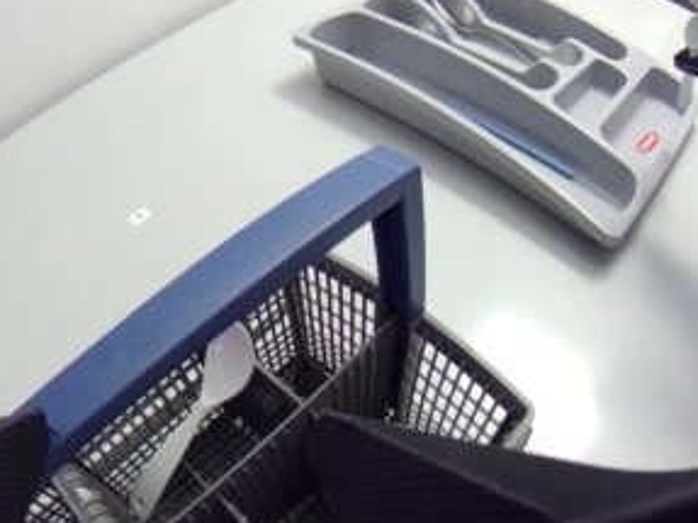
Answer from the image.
Can you measure point (421, 23) to the white plastic utensil @ (217, 385)? Use cm. Leave out the unit. 48.9
Please tell me the depth of the white plastic utensil @ (217, 385) as seen from the camera. Use cm. Leave out the unit. 23.5
Distance from camera: which is greater, point (222, 395) or point (468, 317)? point (468, 317)
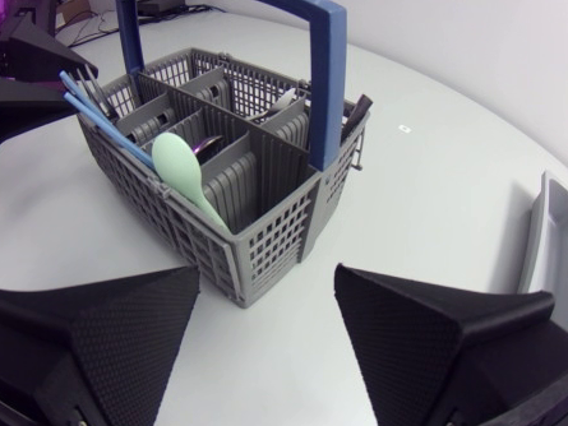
Can you measure the basket @ (218, 174) to point (277, 175)? Use cm. Leave out the unit. 4.0
Please tell me the depth of the basket @ (218, 174) as seen from the camera. Use cm. Leave out the unit. 18.7
Distance from camera: which is greater, point (93, 184) or point (174, 98)? point (93, 184)
